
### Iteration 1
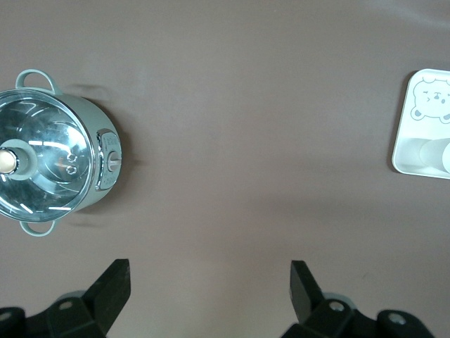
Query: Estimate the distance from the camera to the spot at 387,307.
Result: 65.4 cm.
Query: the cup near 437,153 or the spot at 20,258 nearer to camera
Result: The cup near 437,153.
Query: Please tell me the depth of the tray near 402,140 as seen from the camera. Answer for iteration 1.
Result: 58.9 cm.

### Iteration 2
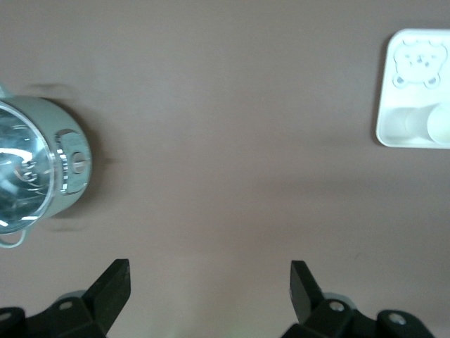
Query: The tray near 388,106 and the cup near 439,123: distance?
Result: 9.3 cm.
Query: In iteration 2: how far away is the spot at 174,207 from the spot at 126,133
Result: 18.9 cm.
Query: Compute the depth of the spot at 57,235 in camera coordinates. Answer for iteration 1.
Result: 65.7 cm.
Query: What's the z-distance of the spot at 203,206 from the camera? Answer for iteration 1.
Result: 63.3 cm.
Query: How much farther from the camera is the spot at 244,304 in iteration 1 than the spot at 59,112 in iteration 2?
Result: 13.9 cm.
